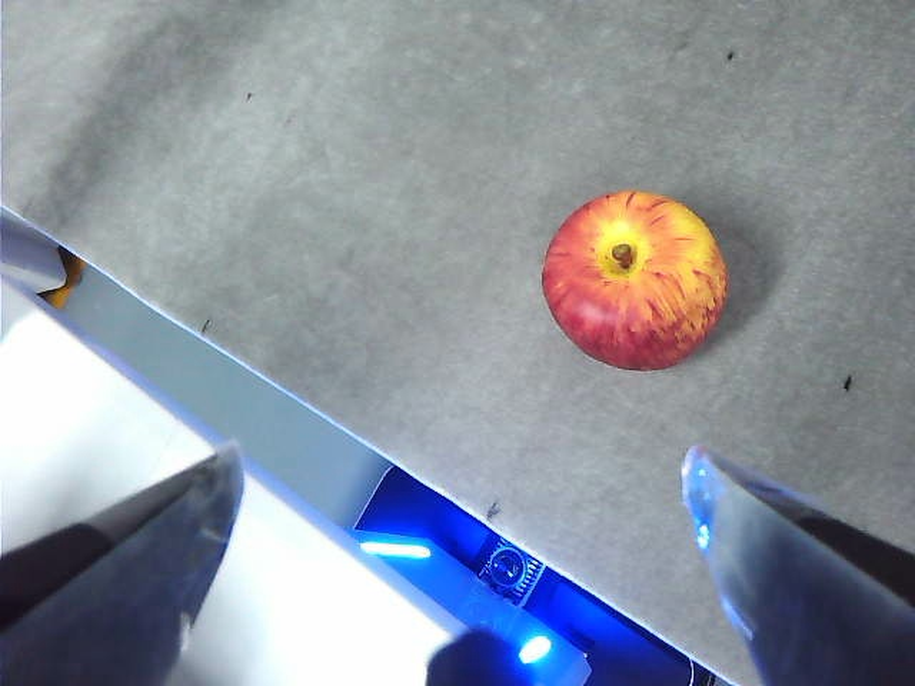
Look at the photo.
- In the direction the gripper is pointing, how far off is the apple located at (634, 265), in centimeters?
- 12.9 cm
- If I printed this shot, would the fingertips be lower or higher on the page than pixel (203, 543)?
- higher
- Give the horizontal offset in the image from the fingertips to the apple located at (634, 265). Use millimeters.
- 65 mm right
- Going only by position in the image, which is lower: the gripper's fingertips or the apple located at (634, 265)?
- the gripper's fingertips
